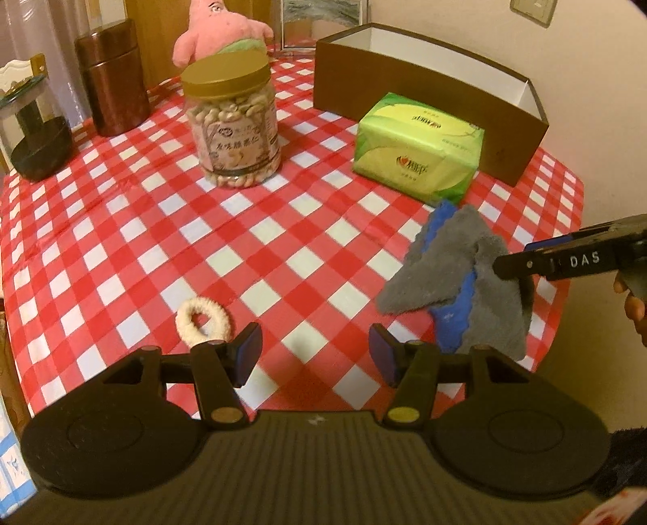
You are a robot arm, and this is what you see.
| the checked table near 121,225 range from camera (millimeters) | 293 |
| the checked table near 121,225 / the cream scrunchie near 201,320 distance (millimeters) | 163 |
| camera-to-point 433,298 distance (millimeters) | 236 |
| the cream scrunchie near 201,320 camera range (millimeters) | 239 |
